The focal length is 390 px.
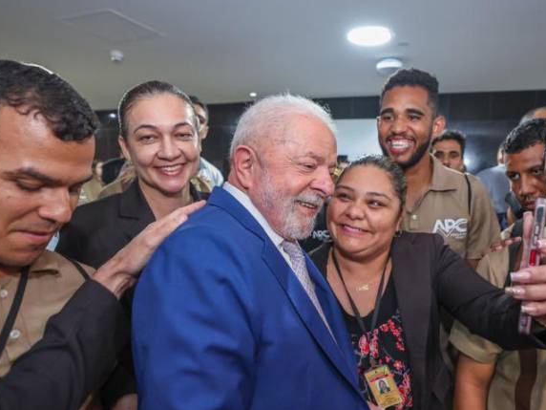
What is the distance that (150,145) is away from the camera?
2.06m

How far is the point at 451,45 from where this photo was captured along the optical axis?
17.6 ft

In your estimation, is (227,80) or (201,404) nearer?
(201,404)

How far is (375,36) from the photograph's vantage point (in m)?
5.14

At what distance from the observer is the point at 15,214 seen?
1.10m

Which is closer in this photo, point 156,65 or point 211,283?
point 211,283

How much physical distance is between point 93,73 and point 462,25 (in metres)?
6.33

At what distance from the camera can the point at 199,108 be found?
14.1ft

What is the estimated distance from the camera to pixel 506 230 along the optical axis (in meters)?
2.46

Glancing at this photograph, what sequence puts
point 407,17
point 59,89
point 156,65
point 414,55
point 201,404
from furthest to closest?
point 156,65 → point 414,55 → point 407,17 → point 59,89 → point 201,404

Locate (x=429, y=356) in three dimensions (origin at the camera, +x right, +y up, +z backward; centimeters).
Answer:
(71, -68, -165)

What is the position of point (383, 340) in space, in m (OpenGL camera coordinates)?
(0.49, -0.60, -1.65)

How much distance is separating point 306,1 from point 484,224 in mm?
3139

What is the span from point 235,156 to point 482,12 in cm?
429

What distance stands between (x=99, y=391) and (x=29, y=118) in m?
1.01

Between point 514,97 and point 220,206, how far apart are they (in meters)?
8.82

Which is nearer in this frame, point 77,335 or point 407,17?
point 77,335

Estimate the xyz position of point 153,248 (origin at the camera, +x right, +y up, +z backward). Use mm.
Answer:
(-363, -139, -1250)

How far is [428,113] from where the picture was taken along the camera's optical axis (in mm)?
2623

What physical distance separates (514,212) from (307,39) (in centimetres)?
369

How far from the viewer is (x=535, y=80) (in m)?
7.01

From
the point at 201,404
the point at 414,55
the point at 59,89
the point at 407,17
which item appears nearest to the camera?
the point at 201,404

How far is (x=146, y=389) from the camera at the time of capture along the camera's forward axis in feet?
3.31
